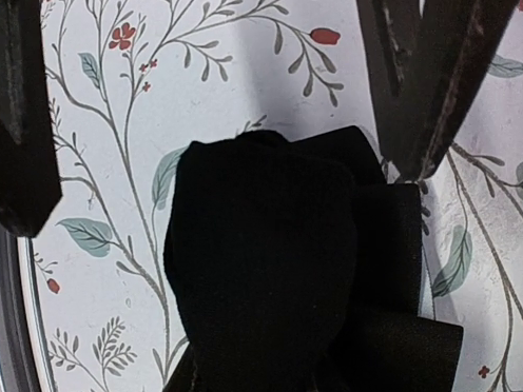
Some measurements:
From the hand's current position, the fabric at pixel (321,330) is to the right.
